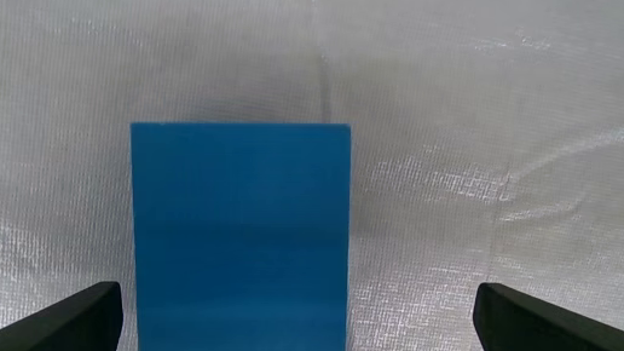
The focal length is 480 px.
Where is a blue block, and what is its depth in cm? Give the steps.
Position in the image: (241, 205)
Edges: (138, 317), (345, 317)
Apparent size = 345 − 138 = 207 px
True size ≈ 3.9 cm
Distance = focal length × true size ÷ apparent size = 480 × 3.9 ÷ 207 = 9.0 cm
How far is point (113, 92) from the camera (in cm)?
11.6
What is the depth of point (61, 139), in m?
0.12
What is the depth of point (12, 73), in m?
0.11
